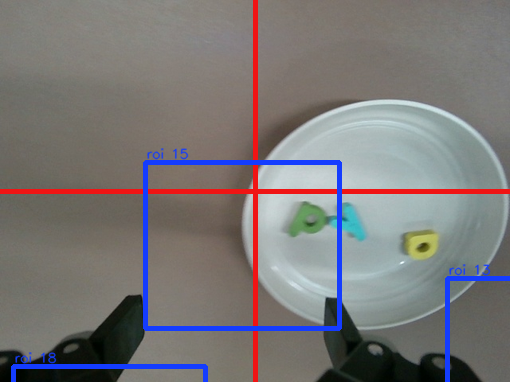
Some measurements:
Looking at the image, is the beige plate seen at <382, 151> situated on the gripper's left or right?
right
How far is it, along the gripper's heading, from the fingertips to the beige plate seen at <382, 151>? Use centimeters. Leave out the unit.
8.3
